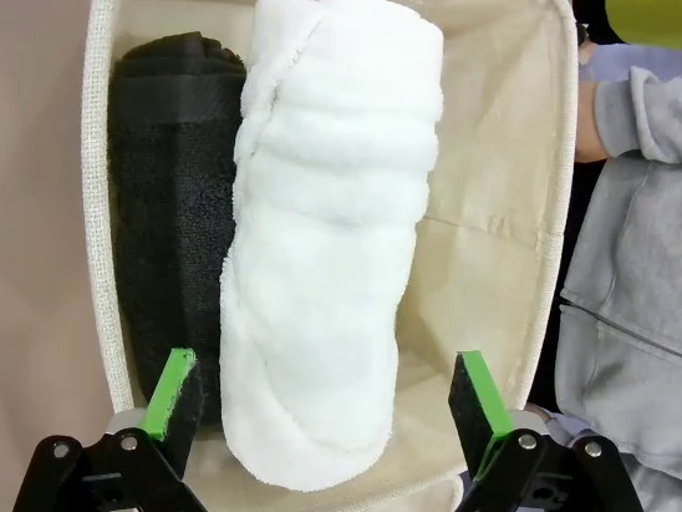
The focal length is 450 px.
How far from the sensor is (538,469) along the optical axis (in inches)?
3.31

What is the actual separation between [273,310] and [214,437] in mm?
124

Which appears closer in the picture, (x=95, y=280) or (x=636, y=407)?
(x=95, y=280)

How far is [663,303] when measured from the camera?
36.3 cm

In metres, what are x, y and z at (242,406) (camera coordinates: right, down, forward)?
(-0.042, 0.064, 0.181)

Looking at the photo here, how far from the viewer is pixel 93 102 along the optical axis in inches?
4.53

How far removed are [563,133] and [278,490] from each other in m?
0.243

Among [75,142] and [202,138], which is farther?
[75,142]

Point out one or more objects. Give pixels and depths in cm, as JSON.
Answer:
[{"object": "dark grey towel", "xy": [173, 204], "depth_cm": 18.4}, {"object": "white towel", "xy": [329, 217], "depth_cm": 15.9}]

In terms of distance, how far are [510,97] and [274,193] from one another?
160 mm

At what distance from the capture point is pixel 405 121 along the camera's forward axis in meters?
0.149

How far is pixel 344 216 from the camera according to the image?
15.9cm

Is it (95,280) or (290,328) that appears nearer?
(95,280)

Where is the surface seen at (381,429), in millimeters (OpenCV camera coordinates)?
(19, 79, 196)

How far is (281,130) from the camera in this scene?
0.147 m

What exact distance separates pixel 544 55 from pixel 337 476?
0.236m

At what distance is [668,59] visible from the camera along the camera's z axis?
179.8 centimetres

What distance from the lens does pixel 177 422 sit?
106mm
